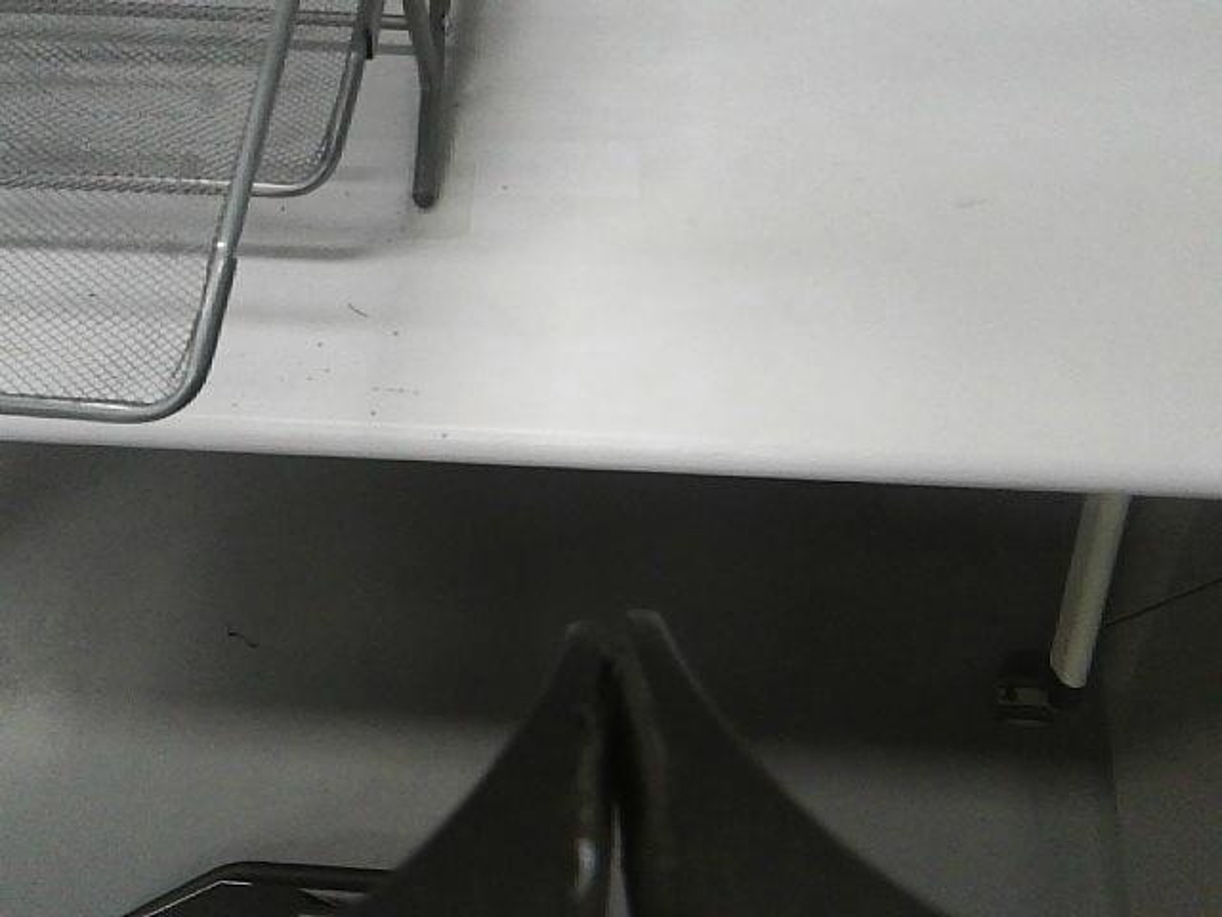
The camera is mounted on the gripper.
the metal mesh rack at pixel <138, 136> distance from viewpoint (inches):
17.0
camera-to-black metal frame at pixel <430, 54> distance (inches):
16.4
